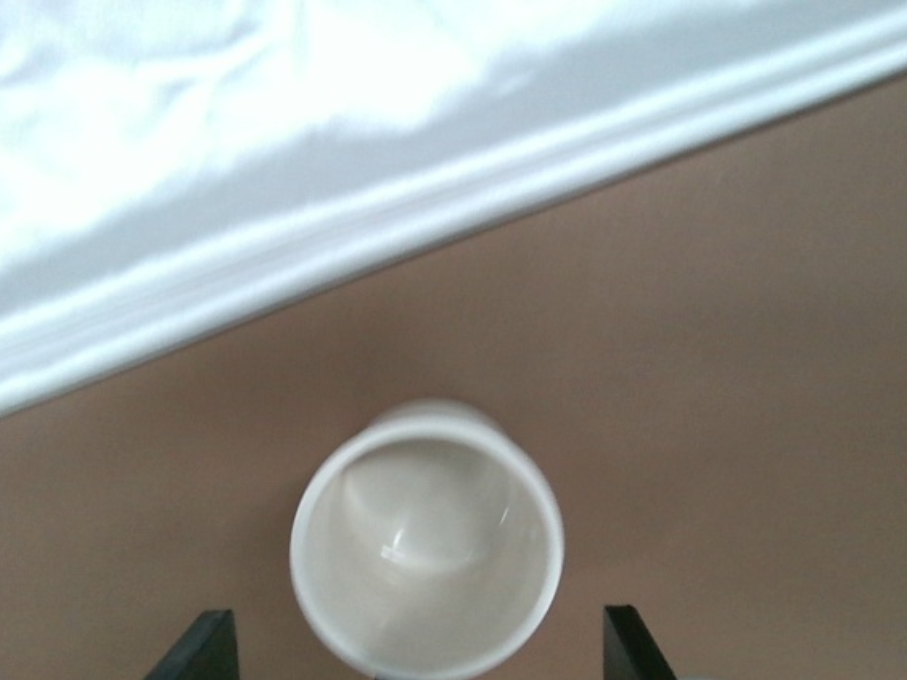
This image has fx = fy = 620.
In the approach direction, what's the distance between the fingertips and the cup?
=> 12.9 centimetres
